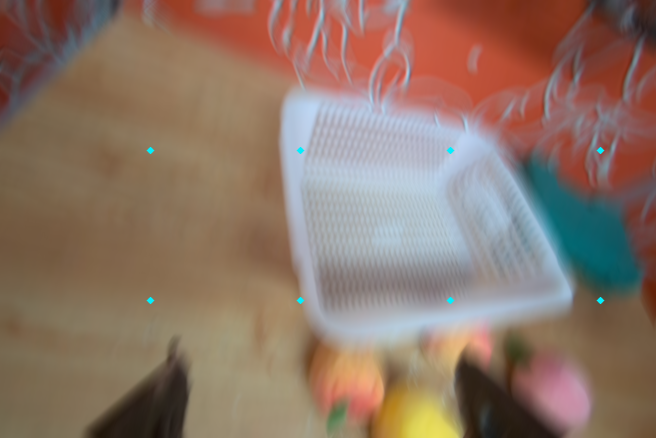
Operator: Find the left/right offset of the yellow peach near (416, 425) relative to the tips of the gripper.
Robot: Right: 9.1 centimetres
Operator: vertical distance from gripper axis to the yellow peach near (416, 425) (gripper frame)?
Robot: Down: 16.3 centimetres
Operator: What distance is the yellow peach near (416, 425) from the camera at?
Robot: 22.8 centimetres
